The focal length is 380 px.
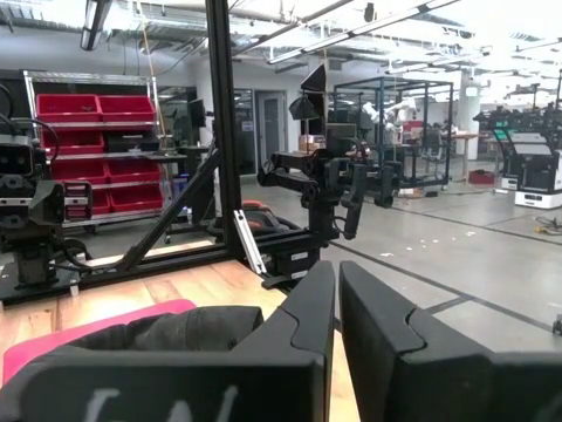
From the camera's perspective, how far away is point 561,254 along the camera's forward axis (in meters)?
2.97

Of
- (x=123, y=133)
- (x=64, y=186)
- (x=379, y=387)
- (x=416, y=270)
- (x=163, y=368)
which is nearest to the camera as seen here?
(x=163, y=368)

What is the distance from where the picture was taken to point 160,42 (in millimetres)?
4798

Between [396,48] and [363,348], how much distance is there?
19.118 feet

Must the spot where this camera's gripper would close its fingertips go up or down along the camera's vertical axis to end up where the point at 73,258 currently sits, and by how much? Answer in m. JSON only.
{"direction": "down", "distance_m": 0.071}

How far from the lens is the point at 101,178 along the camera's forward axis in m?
3.68

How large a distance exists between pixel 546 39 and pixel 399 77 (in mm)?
1926

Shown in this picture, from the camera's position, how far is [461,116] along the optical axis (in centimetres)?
521.1

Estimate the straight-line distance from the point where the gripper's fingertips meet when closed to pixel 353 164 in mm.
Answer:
704

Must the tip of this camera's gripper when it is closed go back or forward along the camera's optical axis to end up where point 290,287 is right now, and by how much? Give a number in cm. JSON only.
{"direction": "forward", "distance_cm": 59.3}

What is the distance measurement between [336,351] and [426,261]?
269.4 centimetres

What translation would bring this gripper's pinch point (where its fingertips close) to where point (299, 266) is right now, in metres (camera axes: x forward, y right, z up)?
(0.796, 0.028, -0.113)

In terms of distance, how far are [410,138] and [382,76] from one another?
0.95 m

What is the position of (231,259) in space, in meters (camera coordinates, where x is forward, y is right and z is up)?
(0.831, -0.107, -0.106)

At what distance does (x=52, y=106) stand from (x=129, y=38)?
164.0 cm

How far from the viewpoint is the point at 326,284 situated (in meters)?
0.09

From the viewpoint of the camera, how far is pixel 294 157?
96.4cm

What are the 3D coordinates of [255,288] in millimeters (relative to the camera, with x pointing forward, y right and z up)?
(676, -44, -138)

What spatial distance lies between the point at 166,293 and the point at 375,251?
9.006 ft

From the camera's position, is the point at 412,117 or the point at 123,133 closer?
the point at 123,133

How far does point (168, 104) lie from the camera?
455.6 centimetres

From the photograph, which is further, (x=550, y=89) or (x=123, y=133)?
(x=550, y=89)

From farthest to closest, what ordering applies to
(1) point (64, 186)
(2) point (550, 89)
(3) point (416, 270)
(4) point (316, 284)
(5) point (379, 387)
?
1. (2) point (550, 89)
2. (3) point (416, 270)
3. (1) point (64, 186)
4. (4) point (316, 284)
5. (5) point (379, 387)

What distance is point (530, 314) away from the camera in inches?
82.23

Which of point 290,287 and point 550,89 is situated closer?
point 290,287

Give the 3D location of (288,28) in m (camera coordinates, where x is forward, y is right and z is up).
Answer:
(4.929, 0.105, 2.362)

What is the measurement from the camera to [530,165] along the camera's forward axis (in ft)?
13.65
